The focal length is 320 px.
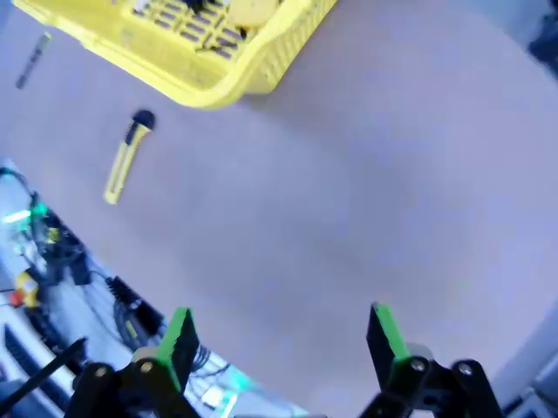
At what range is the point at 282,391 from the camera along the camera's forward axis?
0.429 metres

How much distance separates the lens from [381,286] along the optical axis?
1.209 ft

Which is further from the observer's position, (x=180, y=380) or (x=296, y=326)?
(x=296, y=326)

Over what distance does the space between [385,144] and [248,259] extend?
0.216 m

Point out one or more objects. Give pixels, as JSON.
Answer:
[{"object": "basket", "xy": [219, 78]}]

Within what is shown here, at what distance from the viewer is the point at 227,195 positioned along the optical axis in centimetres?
38.8

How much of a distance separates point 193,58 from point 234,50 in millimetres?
52

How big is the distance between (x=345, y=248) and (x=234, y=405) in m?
0.432

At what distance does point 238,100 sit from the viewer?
1.188ft

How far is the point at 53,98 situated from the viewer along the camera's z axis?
1.383 ft

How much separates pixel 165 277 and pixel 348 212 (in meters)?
0.269

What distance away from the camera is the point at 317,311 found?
39.2cm

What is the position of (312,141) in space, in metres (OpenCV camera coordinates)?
(0.038, -0.088, 0.354)

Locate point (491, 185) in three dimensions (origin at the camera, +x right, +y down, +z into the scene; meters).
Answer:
(0.253, -0.039, 0.319)

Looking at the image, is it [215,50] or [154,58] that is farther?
[215,50]

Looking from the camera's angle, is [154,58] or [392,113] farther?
[392,113]

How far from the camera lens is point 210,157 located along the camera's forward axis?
38.3cm

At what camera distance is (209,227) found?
0.401m
